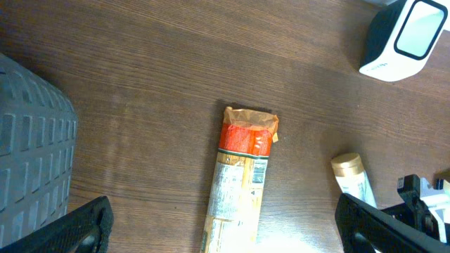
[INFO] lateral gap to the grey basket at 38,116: 6 inches to the left
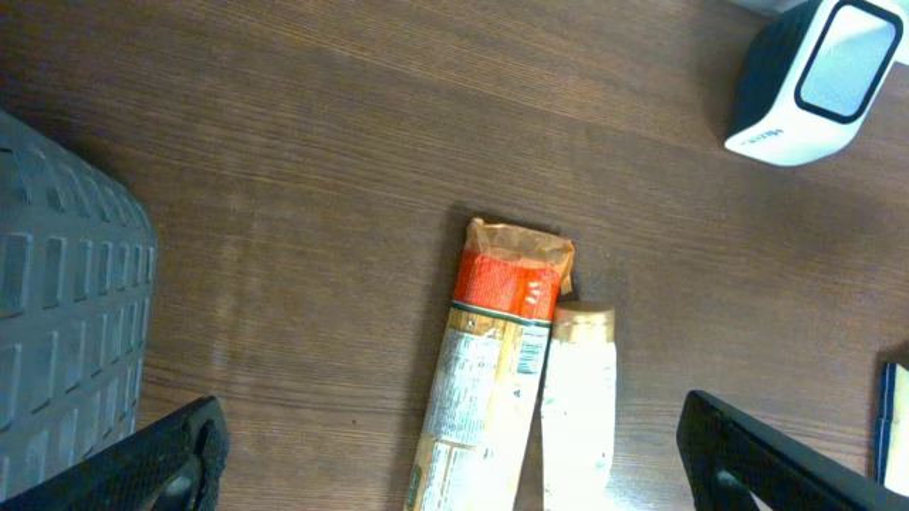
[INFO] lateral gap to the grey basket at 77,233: 6 inches to the left
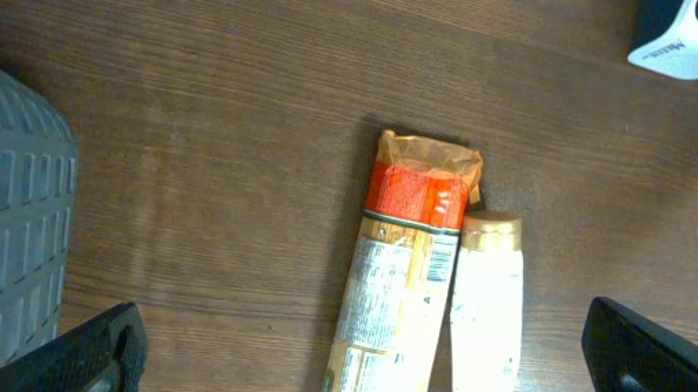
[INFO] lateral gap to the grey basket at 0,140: 6 inches to the left
